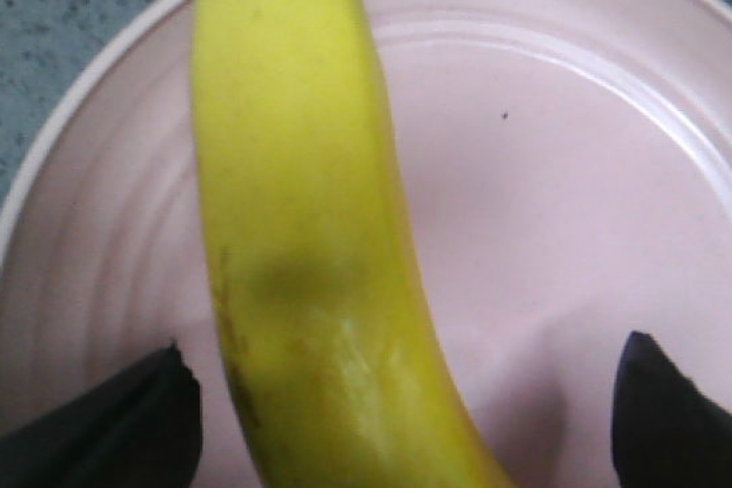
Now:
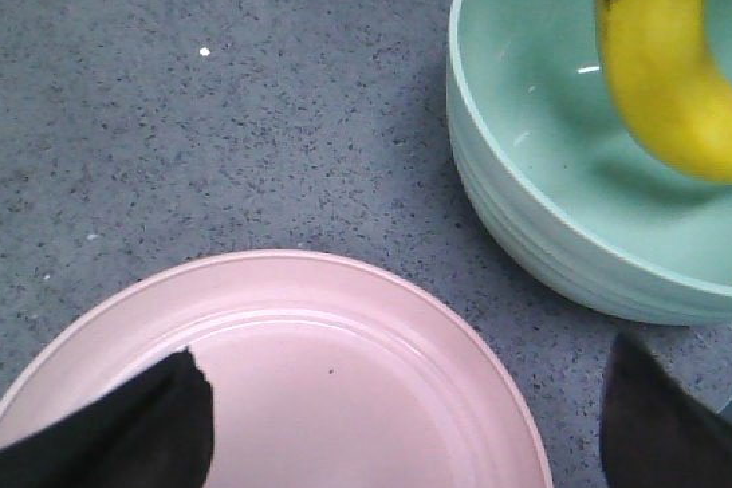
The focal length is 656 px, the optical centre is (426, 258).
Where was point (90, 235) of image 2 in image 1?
out of view
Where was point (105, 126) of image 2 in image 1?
out of view
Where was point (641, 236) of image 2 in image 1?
out of view
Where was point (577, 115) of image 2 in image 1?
out of view
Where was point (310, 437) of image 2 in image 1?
[576, 273]
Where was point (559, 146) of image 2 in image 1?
out of view
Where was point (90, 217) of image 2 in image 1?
out of view
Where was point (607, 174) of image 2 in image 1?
out of view
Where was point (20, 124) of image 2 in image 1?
out of view
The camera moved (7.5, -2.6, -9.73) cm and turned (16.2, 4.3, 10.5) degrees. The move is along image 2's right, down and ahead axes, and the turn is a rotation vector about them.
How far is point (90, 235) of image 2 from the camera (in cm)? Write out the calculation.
Match in image 1: out of view, so can't triangulate
Depth ≈ 28.4 cm
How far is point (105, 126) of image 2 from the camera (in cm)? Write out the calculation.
Match in image 1: out of view, so can't triangulate
Depth ≈ 31.2 cm
